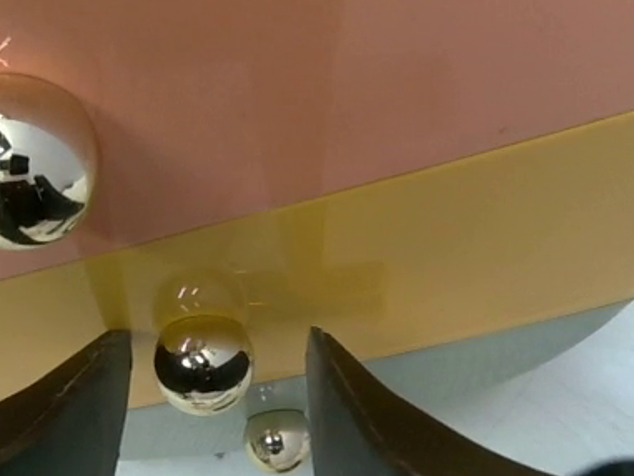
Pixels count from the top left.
**Estimate the camera's range to the point at column 501, row 193. Tell me briefly.**
0.131 m.

**Please estimate how far the point at column 631, row 237 lies from the point at column 501, row 193. Tell me briefly.**
Roughly 0.037 m in a straight line.

**As seen in the photo, which lies farther from the camera: the point at column 368, row 163 or the point at column 438, row 300? Answer in a sentence.**
The point at column 438, row 300 is more distant.

